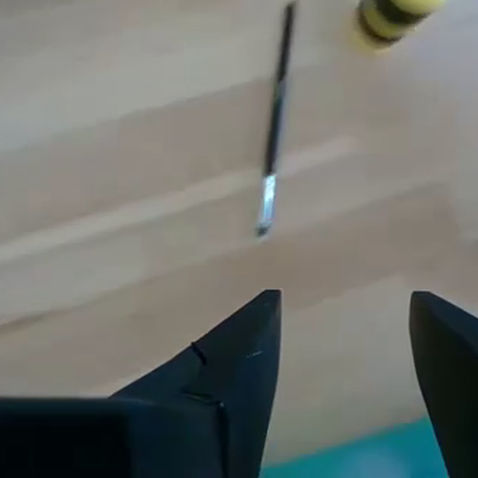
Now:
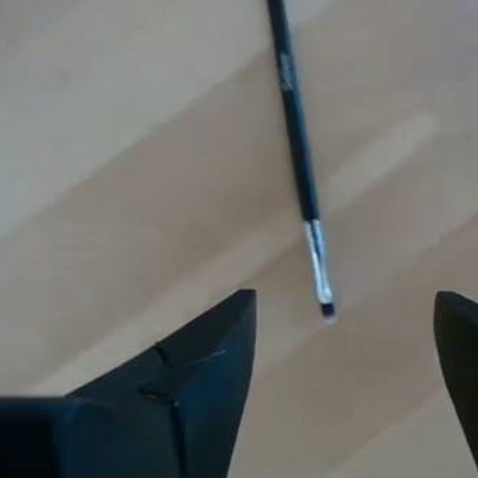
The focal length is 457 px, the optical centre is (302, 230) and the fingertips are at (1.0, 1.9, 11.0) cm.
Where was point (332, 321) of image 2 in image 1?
[263, 239]
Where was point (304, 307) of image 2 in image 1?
[245, 228]
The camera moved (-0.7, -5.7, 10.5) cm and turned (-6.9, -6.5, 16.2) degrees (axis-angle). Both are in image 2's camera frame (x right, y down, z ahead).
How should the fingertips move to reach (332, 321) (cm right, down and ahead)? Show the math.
Match in image 1: (263, 239)
Lens distortion: small
Corrected for the turn = (263, 239) rotated by (6.9, 6.5, -16.2) degrees = (311, 188)
Disparity in y = 188 - 321 = -133 px
Pixels from centre = 188 - 230 = -42 px
Depth = (focal length * move down - pixels from centre * move ahead) / disparity = (457 * (-5.7) - (-42) * 10.5) / (-133) = (-2604.9 - (-441)) / (-133) = -2163.9 / (-133) = 16.3 cm
Right of the camera = (x - centre x) * depth / focal length = (332 - 302) * 16.3 / 457 = 1.1 cm
Down from the camera = (y - centre y) * depth / focal length = (321 - 230) * 16.3 / 457 = 3.2 cm
From the fingertips = (right, down, depth) - fingertips = (1.1, 3.2, 16.3) - (1.0, 1.9, 11.0) = (0.1, 1.3, 5.3) cm
Between the fingers? no
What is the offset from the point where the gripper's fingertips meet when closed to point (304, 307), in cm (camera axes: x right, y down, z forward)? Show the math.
Match in image 1: (245, 228)
Lens distortion: small
Corrected for the turn = (245, 228) rotated by (6.9, 6.5, -16.2) degrees = (290, 182)
Disparity in y = 182 - 307 = -125 px
Pixels from centre = 182 - 230 = -48 px
Depth = (focal length * move down - pixels from centre * move ahead) / disparity = (457 * (-5.7) - (-48) * 10.5) / (-125) = (-2604.9 - (-504)) / (-125) = -2100.9 / (-125) = 16.8 cm
Right of the camera = (x - centre x) * depth / focal length = (304 - 302) * 16.8 / 457 = 0.1 cm
Down from the camera = (y - centre y) * depth / focal length = (307 - 230) * 16.8 / 457 = 2.8 cm
From the fingertips = (right, down, depth) - fingertips = (0.1, 2.8, 16.8) - (1.0, 1.9, 11.0) = (-0.9, 0.9, 5.8) cm
Between the fingers? no
